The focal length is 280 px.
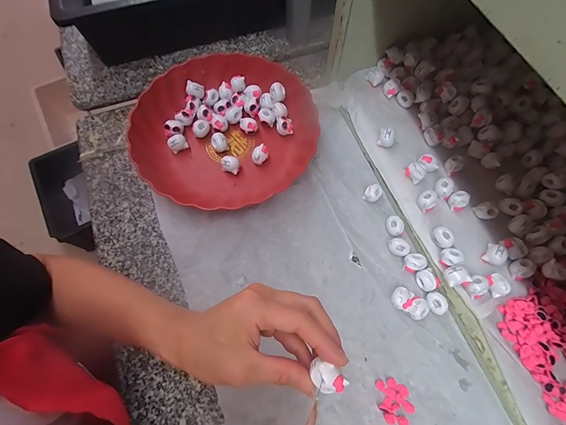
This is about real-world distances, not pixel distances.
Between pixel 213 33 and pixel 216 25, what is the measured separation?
1.5 centimetres

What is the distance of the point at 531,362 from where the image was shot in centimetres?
28.9

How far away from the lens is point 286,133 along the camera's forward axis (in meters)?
0.420

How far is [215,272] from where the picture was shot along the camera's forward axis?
35.4 centimetres

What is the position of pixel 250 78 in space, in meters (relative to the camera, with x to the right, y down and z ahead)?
(-0.049, -0.205, 0.444)

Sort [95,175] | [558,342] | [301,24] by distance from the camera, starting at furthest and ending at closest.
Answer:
[301,24], [95,175], [558,342]

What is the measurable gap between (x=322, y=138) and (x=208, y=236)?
0.217 m

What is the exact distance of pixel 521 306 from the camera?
31.1cm

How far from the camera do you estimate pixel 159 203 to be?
0.387 meters

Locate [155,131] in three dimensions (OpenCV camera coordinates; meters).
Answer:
(-0.179, -0.113, 0.404)

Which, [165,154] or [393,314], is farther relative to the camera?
[165,154]

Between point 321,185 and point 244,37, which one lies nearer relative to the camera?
point 321,185

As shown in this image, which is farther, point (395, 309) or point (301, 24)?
point (301, 24)

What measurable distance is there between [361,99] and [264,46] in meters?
0.203

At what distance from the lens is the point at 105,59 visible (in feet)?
1.530

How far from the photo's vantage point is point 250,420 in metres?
0.289

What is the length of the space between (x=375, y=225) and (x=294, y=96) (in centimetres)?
22.2

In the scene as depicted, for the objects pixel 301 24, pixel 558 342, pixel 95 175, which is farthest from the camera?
pixel 301 24

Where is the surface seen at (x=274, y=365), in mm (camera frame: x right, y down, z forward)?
(-6, 109, 197)

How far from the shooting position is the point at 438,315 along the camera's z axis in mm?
327

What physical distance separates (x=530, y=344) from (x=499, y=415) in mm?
82

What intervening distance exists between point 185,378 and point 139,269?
0.142 m

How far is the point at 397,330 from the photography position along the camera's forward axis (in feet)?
1.044
